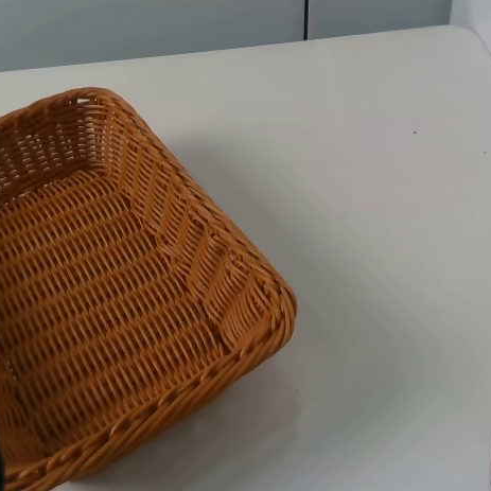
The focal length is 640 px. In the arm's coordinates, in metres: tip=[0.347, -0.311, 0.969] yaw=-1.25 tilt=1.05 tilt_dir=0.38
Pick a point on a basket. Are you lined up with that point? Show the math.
Basket: at (72, 279)
Going straight down, the gripper lands: below the picture
Offset right in the picture ≈ -0.139 m
Offset up in the picture ≈ 0.213 m
Picture right, in the arm's axes = (cos(yaw), sin(yaw)) = (cos(-1.25), sin(-1.25)) = (0.315, -0.949)
Picture up, in the arm's axes = (-sin(yaw), cos(yaw)) = (0.949, 0.315)
Move = offset right × picture right + offset up × picture up = -0.139 × (0.315, -0.949) + 0.213 × (0.949, 0.315) = (0.158, 0.199) m
New position = tip + move = (0.347, -0.311) + (0.158, 0.199) = (0.505, -0.112) m
Length of the move = √(0.158² + 0.199²) = 0.254 m
Lined up (within 0.02 m)? 0.254 ≥ 0.02, so no
